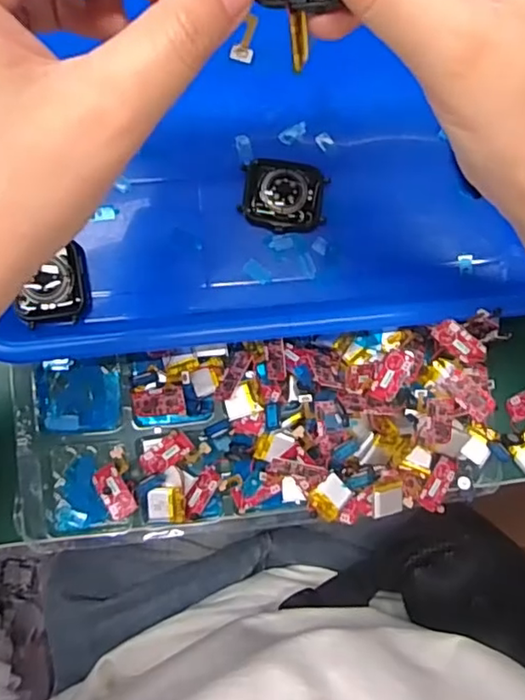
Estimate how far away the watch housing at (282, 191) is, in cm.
32.2
